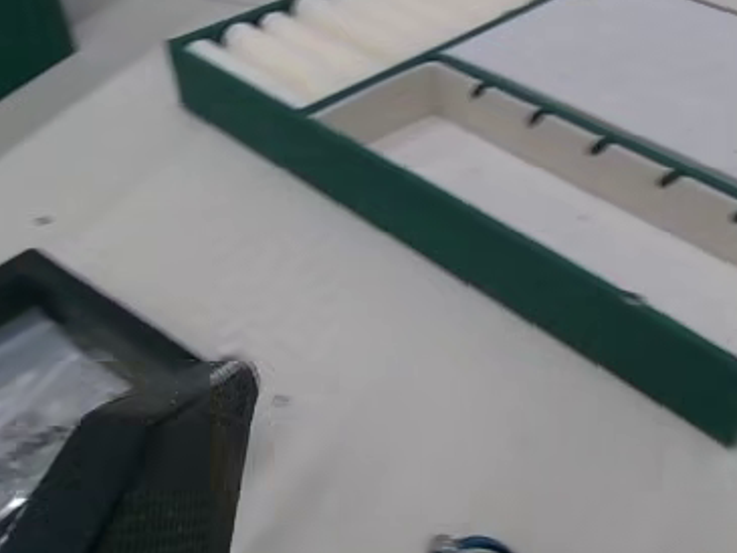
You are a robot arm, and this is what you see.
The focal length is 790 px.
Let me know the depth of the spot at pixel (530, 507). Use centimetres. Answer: 15.7 cm
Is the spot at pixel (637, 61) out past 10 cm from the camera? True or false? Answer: true
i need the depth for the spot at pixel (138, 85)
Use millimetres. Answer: 303 mm
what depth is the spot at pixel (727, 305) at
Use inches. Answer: 7.5 in
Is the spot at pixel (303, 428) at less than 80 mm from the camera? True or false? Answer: false
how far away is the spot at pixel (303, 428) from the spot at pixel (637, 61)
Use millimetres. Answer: 167 mm
